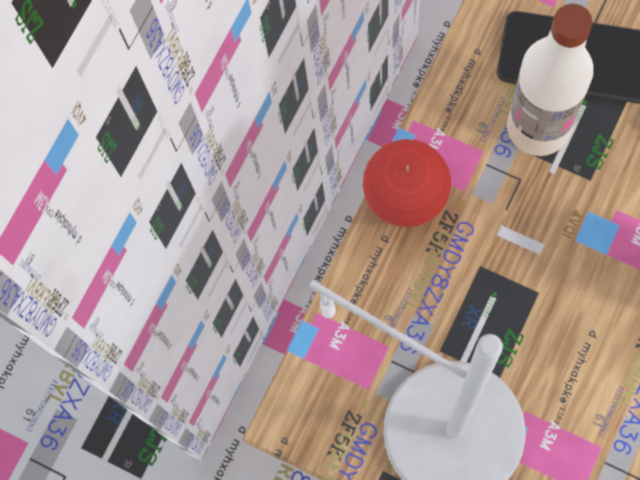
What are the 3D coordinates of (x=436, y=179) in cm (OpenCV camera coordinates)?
(10.4, -5.4, 114.0)

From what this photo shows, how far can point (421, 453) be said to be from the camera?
1129mm

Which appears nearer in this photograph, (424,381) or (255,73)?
(424,381)

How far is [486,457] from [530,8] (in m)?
0.440

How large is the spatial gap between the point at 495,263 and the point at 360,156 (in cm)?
90.6

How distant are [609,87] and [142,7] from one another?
0.496m

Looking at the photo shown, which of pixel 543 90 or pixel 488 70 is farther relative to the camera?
pixel 488 70

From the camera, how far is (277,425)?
1.155 meters

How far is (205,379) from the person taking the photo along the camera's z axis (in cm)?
171.6

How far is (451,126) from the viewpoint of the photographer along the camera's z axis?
1.224 metres

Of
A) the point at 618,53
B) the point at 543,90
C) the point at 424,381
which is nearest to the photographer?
the point at 543,90

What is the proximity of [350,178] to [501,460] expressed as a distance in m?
0.990

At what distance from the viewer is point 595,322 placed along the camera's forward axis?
1.167 meters

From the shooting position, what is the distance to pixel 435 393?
3.748 ft

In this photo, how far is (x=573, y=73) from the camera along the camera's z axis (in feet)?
3.455

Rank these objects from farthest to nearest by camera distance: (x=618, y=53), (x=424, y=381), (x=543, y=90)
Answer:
(x=618, y=53) > (x=424, y=381) > (x=543, y=90)

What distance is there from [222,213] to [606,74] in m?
0.445

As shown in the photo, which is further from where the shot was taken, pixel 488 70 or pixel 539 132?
pixel 488 70

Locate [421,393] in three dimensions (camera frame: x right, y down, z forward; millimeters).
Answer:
(91, 137, 1143)

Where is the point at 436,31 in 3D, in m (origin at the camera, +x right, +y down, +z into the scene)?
(0.193, -0.346, 2.125)

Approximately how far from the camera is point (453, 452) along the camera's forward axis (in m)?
1.128

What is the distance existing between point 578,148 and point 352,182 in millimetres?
871

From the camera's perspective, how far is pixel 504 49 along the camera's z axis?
1.234 meters
